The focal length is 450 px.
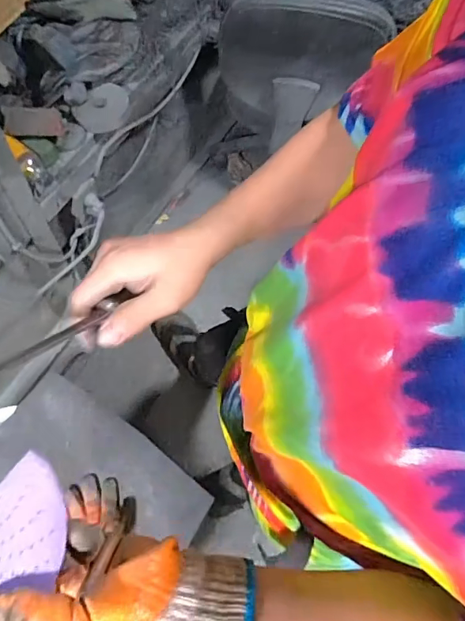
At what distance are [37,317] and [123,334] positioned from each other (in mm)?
961

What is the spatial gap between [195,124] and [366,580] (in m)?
1.264

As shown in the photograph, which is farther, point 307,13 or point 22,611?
point 307,13

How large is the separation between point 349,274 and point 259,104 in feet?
3.349

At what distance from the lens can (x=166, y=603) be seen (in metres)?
0.303

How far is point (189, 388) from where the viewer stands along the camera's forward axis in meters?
1.271

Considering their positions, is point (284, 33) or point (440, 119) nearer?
point (440, 119)

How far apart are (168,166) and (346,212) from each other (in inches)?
45.70

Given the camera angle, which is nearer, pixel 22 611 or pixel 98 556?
pixel 22 611

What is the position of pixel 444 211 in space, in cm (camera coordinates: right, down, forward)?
(10.4, -5.1, 22.8)

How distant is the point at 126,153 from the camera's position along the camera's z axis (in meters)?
1.121

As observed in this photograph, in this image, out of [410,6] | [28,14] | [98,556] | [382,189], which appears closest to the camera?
[382,189]

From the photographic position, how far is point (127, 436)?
0.856 metres

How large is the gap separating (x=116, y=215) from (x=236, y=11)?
662 millimetres

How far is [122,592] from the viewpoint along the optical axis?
30.2cm

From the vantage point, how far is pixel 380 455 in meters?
0.269

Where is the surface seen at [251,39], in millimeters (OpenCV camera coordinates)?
(38, -566, 880)

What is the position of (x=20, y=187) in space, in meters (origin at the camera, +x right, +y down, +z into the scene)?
(-0.388, -0.226, 0.774)

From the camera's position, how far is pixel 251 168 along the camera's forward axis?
1.572 metres

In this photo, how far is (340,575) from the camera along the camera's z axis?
36.6 centimetres

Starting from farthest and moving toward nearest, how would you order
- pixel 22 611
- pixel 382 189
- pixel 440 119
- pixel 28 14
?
pixel 28 14 > pixel 22 611 > pixel 382 189 > pixel 440 119

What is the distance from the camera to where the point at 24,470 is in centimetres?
30.4

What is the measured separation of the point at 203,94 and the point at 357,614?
1.276 metres
